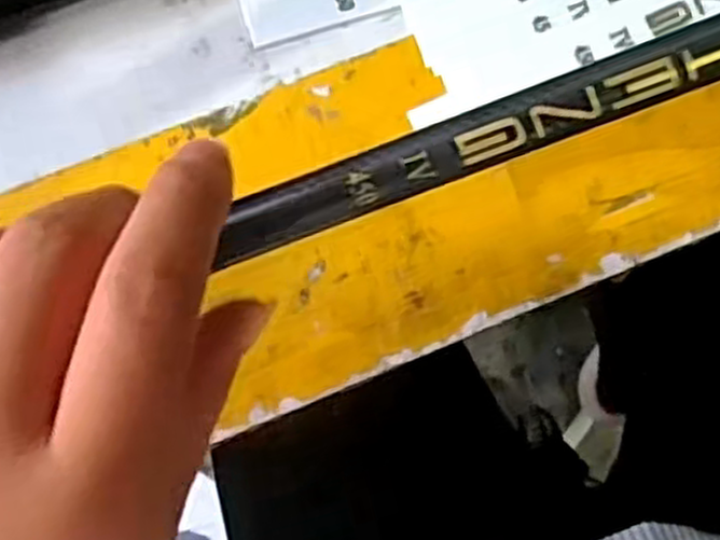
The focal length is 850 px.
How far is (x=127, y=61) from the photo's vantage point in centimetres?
32.2

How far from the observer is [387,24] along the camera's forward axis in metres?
0.313

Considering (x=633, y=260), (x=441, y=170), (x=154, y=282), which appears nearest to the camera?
(x=154, y=282)

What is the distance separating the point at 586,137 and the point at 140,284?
19.6 centimetres

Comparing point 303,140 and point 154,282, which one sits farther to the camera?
point 303,140

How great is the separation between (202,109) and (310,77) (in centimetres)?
4.2

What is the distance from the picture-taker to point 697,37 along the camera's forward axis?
0.649 feet

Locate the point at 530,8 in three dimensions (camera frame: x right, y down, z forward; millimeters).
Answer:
(64, -98, 307)

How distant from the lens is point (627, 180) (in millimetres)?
300

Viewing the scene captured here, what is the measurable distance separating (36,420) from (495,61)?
0.694 feet

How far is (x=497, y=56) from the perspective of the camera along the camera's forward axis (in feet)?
1.006

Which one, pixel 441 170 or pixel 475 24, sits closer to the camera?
pixel 441 170

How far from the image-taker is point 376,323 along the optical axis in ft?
0.987

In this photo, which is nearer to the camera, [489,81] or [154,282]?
[154,282]

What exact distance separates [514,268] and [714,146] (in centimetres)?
8.7

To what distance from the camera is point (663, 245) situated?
29.3 centimetres

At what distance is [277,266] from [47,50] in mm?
126

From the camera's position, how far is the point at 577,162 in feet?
0.991

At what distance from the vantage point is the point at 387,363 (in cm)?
29.8

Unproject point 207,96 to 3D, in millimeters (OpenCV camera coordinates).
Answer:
(-57, -65, 317)

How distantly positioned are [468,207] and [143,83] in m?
0.130

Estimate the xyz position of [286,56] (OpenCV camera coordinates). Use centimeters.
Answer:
(-2.8, -8.0, 31.5)

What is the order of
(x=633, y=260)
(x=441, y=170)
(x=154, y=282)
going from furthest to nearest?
(x=633, y=260) → (x=441, y=170) → (x=154, y=282)
